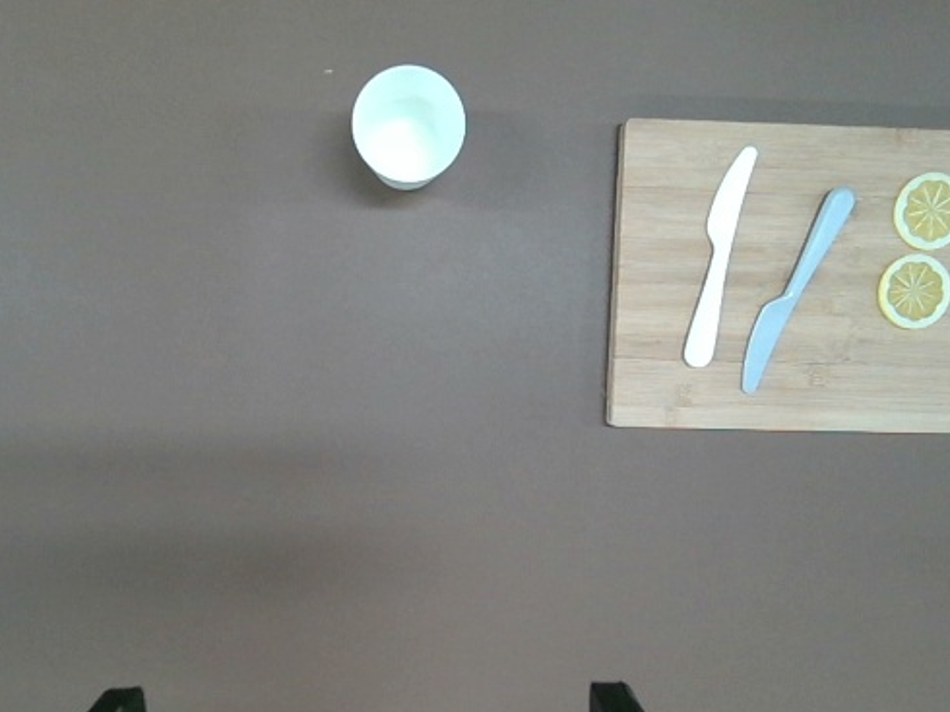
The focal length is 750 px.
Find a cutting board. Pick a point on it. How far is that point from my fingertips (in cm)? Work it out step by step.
Where the fingertips would meet: at (368, 697), depth ≈ 16.4 cm
Cutting board: at (665, 373), depth ≈ 59.5 cm
Ahead = object depth − fingertip depth = 59.5 − 16.4 = 43.1 cm
Right of the fingertips ≈ 20.8 cm
Down from the fingertips ≈ -10.0 cm
Straight-line distance = √(ahead² + right² + down²) = √(43.1² + 20.8² + (-10.0)²) = 48.9 cm
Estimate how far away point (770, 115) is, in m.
0.588
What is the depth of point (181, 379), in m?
0.596
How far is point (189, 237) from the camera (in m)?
0.585
